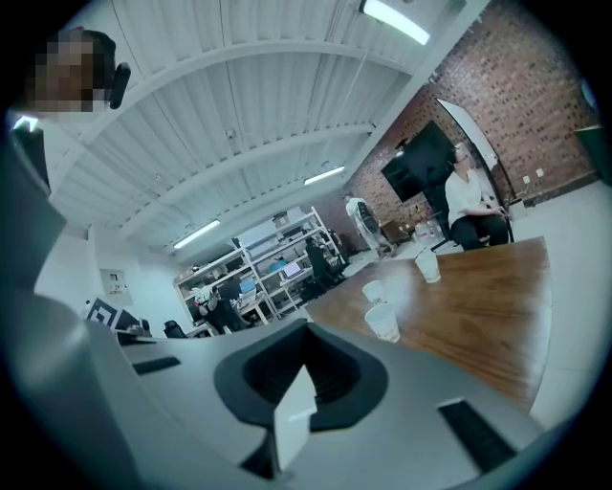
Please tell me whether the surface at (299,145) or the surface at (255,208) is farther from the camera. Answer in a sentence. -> The surface at (255,208) sits farther back.
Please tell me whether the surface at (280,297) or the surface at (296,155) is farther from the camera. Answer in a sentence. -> The surface at (280,297) sits farther back.
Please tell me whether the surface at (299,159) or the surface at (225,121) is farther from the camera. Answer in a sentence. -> The surface at (299,159) sits farther back.
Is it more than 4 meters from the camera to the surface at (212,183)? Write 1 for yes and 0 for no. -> 0
